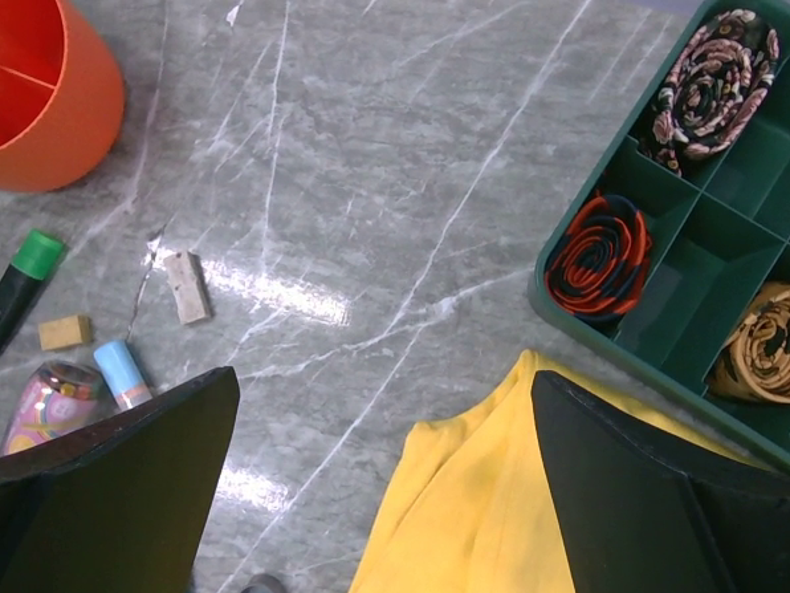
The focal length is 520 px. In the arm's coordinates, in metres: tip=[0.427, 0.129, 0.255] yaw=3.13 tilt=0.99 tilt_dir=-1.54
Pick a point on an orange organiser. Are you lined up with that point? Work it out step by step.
Orange organiser: at (25, 146)
Going straight down, the gripper lands at: (417, 377)
Gap right in the image ≈ -0.247 m
Gap up in the image ≈ 0.145 m
Image right, in the arm's axes = (cos(yaw), sin(yaw)) = (cos(3.13), sin(3.13)) = (-1.000, 0.012)
Image up, in the arm's axes = (-sin(yaw), cos(yaw)) = (-0.012, -1.000)
Move = gap right * image right + gap up * image up = -0.247 * (-1.000, 0.012) + 0.145 * (-0.012, -1.000) = (0.245, -0.148) m
Goal = tip + move = (0.427, 0.129) + (0.245, -0.148) = (0.672, -0.019) m
Distance to move = sqrt(0.245^2 + (-0.148)^2) = 0.286 m
Lined up (within 0.02 m)? 0.286 >= 0.02, so no
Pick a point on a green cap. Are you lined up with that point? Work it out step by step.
Green cap: at (40, 251)
Going straight down, the gripper lands at: (417, 377)
Gap right in the image ≈ -0.289 m
Gap up in the image ≈ 0.095 m
Image right, in the arm's axes = (cos(yaw), sin(yaw)) = (cos(3.13), sin(3.13)) = (-1.000, 0.012)
Image up, in the arm's axes = (-sin(yaw), cos(yaw)) = (-0.012, -1.000)
Move = gap right * image right + gap up * image up = -0.289 * (-1.000, 0.012) + 0.095 * (-0.012, -1.000) = (0.288, -0.098) m
Goal = tip + move = (0.427, 0.129) + (0.288, -0.098) = (0.715, 0.031) m
Distance to move = sqrt(0.288^2 + (-0.098)^2) = 0.304 m
Lined up (within 0.02 m)? 0.304 >= 0.02, so no
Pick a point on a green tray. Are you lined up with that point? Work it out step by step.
Green tray: at (724, 222)
Going straight down, the gripper lands at: (417, 377)
Gap right in the image ≈ 0.201 m
Gap up in the image ≈ 0.101 m
Image right, in the arm's axes = (cos(yaw), sin(yaw)) = (cos(3.13), sin(3.13)) = (-1.000, 0.012)
Image up, in the arm's axes = (-sin(yaw), cos(yaw)) = (-0.012, -1.000)
Move = gap right * image right + gap up * image up = 0.201 * (-1.000, 0.012) + 0.101 * (-0.012, -1.000) = (-0.202, -0.099) m
Goal = tip + move = (0.427, 0.129) + (-0.202, -0.099) = (0.225, 0.030) m
Distance to move = sqrt((-0.202)^2 + (-0.099)^2) = 0.225 m
Lined up (within 0.02 m)? 0.225 >= 0.02, so no
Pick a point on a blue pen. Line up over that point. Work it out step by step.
Blue pen: at (119, 370)
Going straight down, the gripper lands at: (417, 377)
Gap right in the image ≈ -0.218 m
Gap up in the image ≈ 0.003 m
Image right, in the arm's axes = (cos(yaw), sin(yaw)) = (cos(3.13), sin(3.13)) = (-1.000, 0.012)
Image up, in the arm's axes = (-sin(yaw), cos(yaw)) = (-0.012, -1.000)
Move = gap right * image right + gap up * image up = -0.218 * (-1.000, 0.012) + 0.003 * (-0.012, -1.000) = (0.218, -0.006) m
Goal = tip + move = (0.427, 0.129) + (0.218, -0.006) = (0.645, 0.123) m
Distance to move = sqrt(0.218^2 + (-0.006)^2) = 0.218 m
Already lined up (within 0.02 m)? 0.218 >= 0.02, so no
